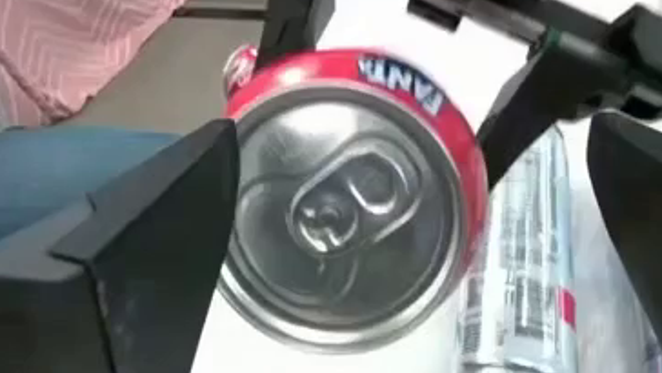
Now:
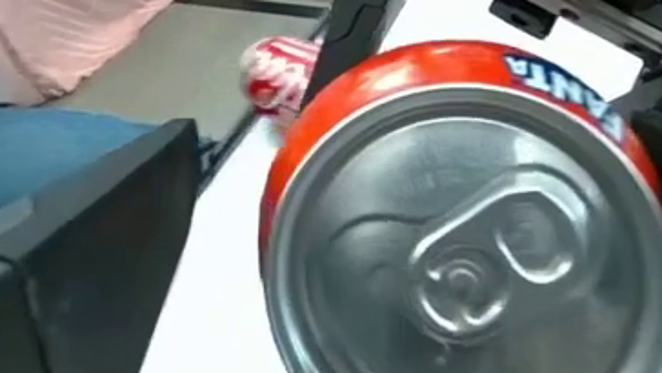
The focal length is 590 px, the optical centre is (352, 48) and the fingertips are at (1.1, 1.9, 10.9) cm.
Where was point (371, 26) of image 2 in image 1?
[298, 34]
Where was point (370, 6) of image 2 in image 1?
[294, 18]
